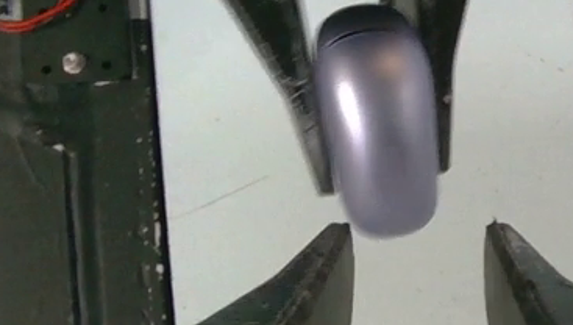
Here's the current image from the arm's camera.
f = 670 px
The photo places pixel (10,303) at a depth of 49.4 cm.
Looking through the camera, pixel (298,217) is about 48.1 cm away.
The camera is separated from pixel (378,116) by 15.4 cm.
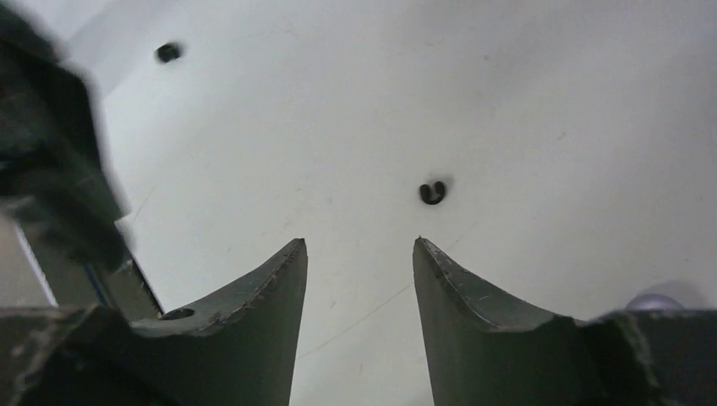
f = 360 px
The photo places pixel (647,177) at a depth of 32.8 cm.
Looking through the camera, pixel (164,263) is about 42.6 cm away.
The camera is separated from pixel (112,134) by 44.4 cm.
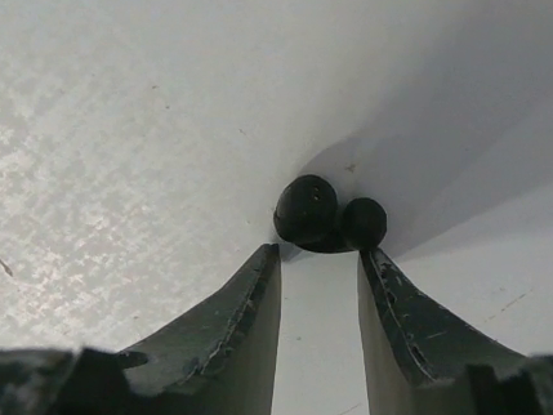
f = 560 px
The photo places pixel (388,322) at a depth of 9.0 cm.
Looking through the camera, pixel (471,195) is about 13.3 cm away.
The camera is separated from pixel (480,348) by 7.7 cm.
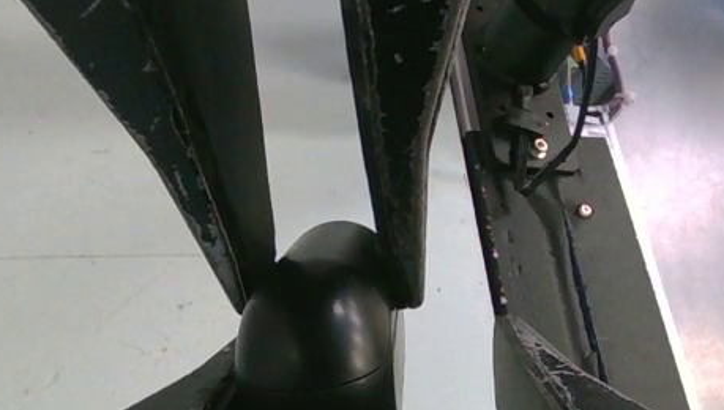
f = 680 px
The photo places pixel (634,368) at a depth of 41.5 cm.
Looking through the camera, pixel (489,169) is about 46.9 cm away.
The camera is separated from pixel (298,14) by 50.0 cm.
